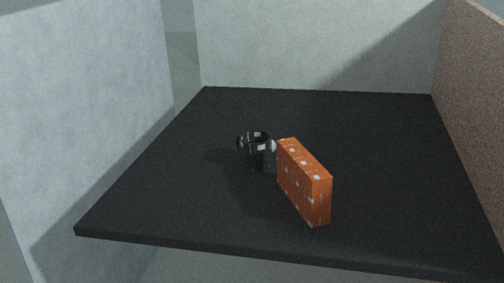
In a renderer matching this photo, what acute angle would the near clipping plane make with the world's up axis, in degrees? 27
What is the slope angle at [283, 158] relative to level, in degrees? 90
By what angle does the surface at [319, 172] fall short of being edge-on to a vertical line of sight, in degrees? 90
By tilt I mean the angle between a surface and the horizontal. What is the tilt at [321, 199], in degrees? 90
